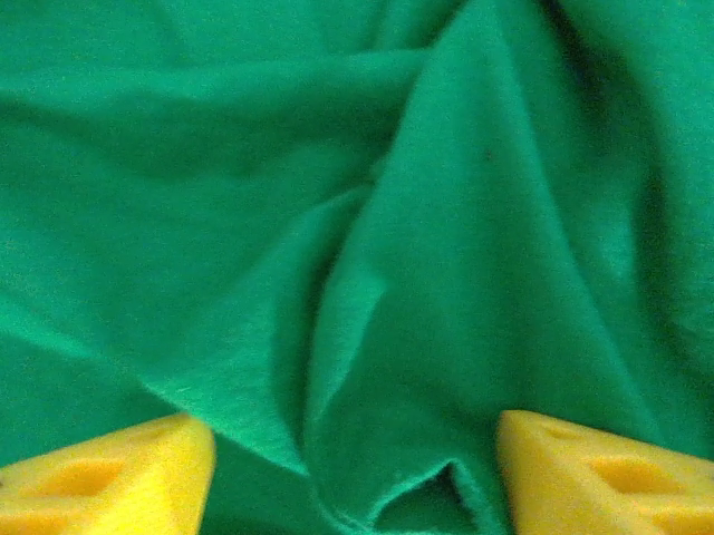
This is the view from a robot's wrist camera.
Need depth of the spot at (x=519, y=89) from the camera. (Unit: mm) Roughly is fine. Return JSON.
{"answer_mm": 87}
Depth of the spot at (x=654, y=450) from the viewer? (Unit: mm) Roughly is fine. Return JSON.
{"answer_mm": 71}
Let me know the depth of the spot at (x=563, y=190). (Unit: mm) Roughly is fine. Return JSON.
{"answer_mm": 90}
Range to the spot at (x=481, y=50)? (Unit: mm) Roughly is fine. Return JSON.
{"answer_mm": 87}
